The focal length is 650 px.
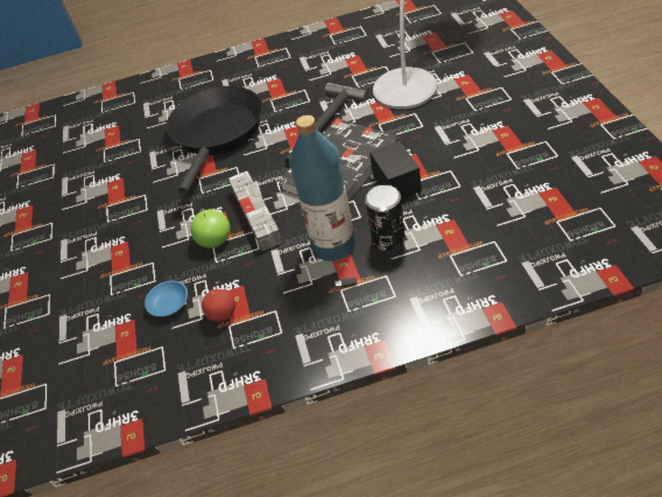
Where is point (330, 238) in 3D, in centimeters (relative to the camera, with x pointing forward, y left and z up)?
(122.8, 0.1, 1.9)

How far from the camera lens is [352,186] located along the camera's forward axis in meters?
1.368

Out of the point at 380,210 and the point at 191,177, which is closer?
the point at 380,210

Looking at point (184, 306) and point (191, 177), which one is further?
point (191, 177)

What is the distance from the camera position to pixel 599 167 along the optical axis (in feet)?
4.372

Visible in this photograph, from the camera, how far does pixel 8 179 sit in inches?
63.71

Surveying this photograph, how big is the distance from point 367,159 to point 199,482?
0.976 m

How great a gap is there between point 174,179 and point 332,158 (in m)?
0.549

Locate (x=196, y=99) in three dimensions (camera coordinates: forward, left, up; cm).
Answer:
(166.0, 34.4, 37.9)

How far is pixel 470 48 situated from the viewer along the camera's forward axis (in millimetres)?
1680

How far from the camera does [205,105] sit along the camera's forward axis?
167.0cm

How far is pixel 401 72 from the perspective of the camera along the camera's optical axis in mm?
1625

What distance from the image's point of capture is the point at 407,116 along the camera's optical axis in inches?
60.56

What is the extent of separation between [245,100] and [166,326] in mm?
670

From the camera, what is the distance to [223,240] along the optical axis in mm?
1325

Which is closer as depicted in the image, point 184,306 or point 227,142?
point 184,306

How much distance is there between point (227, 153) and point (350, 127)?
299mm

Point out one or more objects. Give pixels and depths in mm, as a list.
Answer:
- bottle [322, 193]: 1140 mm
- hammer [337, 104]: 1574 mm
- box [255, 211]: 1344 mm
- pan [213, 124]: 1629 mm
